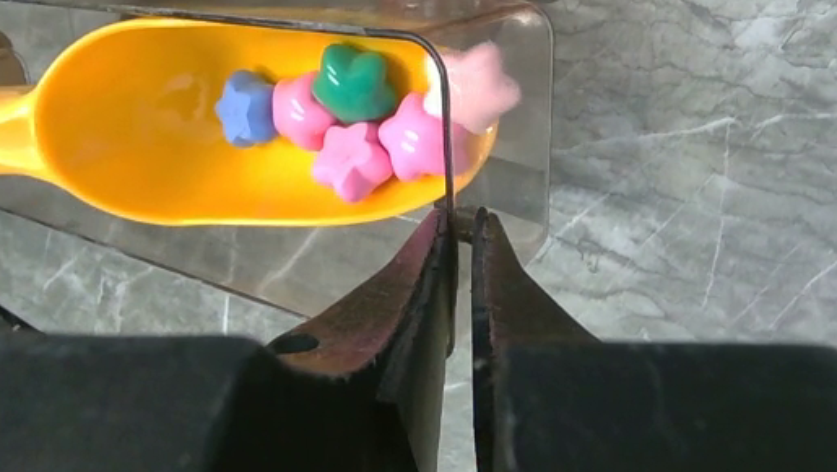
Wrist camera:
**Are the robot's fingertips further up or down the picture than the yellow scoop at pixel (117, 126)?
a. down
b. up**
a.

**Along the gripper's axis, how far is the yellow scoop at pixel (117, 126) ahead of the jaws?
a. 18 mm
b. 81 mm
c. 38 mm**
c.

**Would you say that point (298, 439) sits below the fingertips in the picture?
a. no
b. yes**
b.

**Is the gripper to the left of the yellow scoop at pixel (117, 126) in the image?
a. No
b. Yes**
a.

